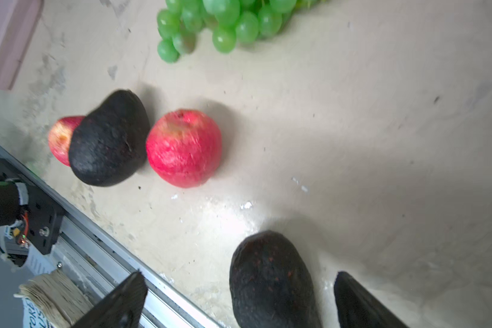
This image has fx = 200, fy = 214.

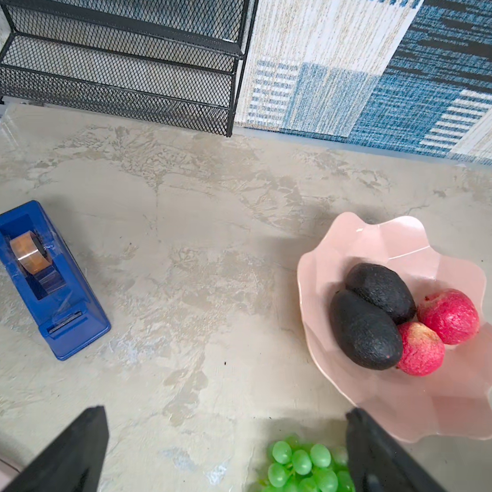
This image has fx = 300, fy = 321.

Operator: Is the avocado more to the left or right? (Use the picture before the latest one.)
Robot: left
